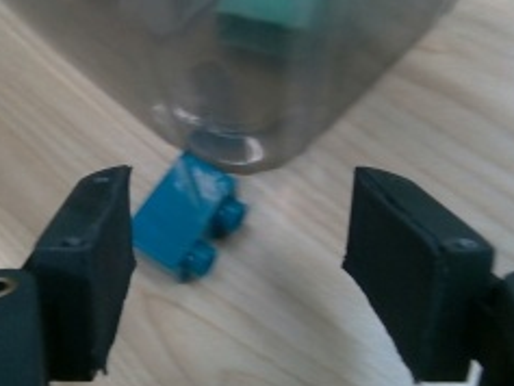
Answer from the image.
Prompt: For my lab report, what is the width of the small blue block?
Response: around 0.024 m

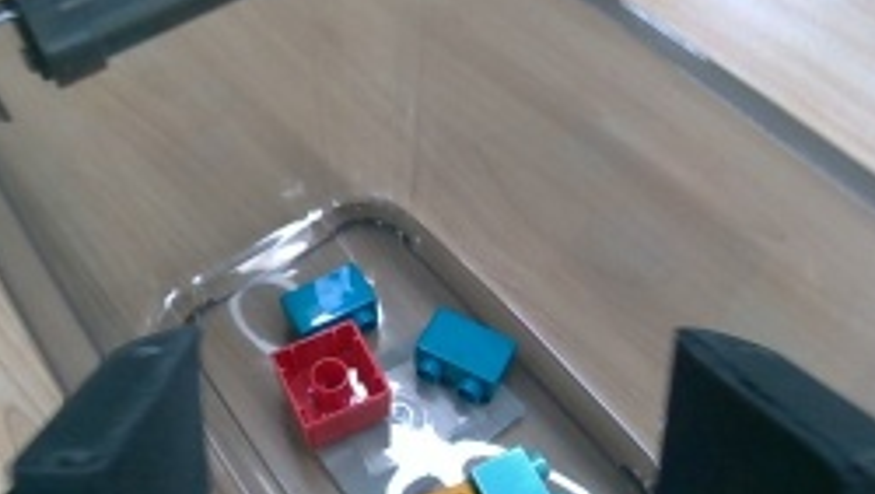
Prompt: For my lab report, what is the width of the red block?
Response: around 0.035 m

